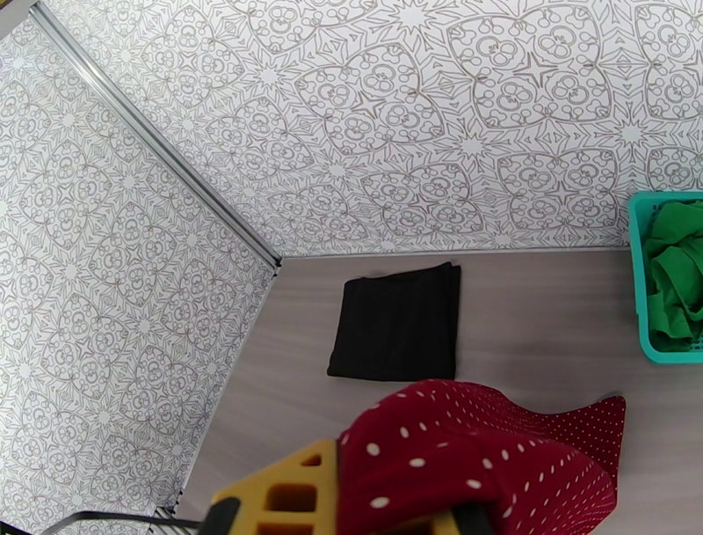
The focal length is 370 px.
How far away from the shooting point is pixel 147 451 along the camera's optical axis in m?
0.661

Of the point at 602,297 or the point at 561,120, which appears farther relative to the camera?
the point at 602,297

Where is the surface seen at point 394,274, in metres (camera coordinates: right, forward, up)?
(0.088, 0.688, -0.006)

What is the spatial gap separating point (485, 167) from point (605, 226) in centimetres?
23.1

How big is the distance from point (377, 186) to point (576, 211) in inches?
13.44

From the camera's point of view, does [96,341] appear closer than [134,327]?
Yes

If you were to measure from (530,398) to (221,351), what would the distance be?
692 millimetres

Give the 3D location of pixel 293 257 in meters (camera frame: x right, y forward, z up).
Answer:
(-0.138, 0.942, 0.036)

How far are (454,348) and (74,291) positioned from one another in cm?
70.9

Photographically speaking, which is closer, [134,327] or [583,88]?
[583,88]

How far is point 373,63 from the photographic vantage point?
429 millimetres

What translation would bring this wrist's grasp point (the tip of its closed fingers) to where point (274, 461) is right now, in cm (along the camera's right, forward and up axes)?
(-13.5, 51.0, -29.6)

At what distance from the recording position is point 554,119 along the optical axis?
0.390m

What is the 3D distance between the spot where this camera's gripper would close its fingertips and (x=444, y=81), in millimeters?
453

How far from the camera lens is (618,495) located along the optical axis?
28.9cm

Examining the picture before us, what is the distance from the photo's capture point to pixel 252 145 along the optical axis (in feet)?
2.118

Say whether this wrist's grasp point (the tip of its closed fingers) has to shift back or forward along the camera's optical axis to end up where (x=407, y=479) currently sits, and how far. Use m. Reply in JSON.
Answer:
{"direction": "back", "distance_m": 0.023}

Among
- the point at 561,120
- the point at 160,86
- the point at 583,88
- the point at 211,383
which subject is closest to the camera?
the point at 583,88

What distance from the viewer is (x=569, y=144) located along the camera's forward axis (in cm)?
40.8

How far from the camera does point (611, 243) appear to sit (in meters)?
0.500

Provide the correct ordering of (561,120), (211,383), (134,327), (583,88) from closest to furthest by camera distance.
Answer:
1. (583,88)
2. (561,120)
3. (134,327)
4. (211,383)

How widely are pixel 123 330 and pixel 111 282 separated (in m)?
0.104

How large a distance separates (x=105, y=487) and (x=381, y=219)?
2.740 ft

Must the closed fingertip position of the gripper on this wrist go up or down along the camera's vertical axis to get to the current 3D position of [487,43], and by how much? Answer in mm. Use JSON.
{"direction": "up", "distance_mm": 316}

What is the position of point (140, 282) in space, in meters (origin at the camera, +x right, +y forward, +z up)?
(-0.439, 0.694, -0.022)

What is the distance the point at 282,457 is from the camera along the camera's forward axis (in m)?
0.598

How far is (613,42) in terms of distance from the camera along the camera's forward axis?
259mm
